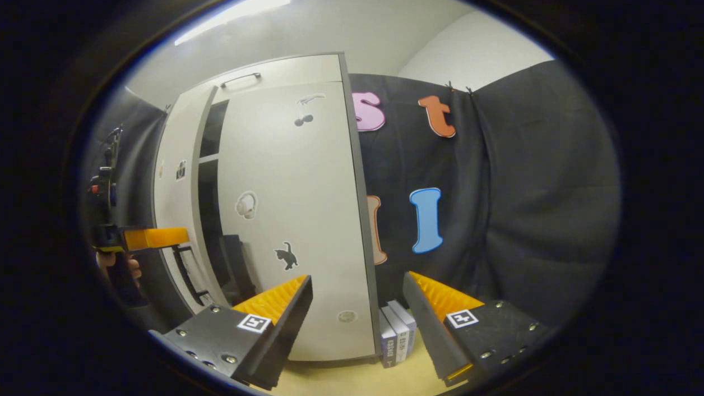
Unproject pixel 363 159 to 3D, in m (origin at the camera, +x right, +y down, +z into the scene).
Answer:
(0.042, -0.163, 0.647)

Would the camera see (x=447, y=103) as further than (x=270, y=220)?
Yes

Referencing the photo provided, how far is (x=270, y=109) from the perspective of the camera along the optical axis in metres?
0.292

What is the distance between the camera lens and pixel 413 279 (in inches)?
4.94

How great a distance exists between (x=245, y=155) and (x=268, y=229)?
0.158 metres

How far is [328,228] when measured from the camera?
28.9cm

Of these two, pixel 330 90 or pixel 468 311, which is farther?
pixel 330 90

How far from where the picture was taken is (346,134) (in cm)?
30.5

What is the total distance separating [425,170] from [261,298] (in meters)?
0.699

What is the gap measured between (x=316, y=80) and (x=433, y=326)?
1.528ft

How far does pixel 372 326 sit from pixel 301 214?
31.0cm

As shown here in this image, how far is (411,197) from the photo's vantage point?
0.650m

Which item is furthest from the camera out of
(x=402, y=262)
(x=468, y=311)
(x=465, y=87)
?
(x=465, y=87)

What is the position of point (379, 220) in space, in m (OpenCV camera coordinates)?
(0.101, 0.094, 0.643)

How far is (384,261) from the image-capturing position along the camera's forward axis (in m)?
0.642

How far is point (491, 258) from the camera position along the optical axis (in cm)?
61.0

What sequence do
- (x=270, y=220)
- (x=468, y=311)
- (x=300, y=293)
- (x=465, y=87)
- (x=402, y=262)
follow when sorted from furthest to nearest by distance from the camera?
(x=465, y=87) → (x=402, y=262) → (x=270, y=220) → (x=300, y=293) → (x=468, y=311)

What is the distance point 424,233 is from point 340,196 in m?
0.493

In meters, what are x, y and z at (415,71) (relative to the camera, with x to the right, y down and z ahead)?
(0.641, -1.492, 1.337)

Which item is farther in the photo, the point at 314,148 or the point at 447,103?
the point at 447,103

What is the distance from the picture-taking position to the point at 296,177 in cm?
28.8

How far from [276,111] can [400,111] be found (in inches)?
22.68

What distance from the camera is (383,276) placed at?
2.101 ft
